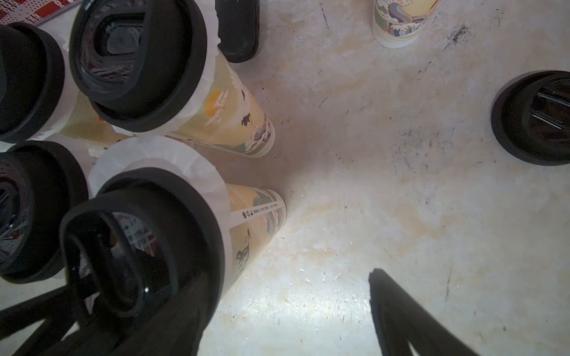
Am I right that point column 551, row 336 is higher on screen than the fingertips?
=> No.
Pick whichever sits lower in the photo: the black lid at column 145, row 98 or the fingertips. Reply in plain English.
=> In the photo, the fingertips appear lower than the black lid at column 145, row 98.
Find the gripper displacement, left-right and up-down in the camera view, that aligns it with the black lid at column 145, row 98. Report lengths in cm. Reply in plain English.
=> About 8.1 cm to the left and 7.4 cm up.
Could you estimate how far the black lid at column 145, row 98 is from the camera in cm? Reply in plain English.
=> It's about 11.3 cm away.
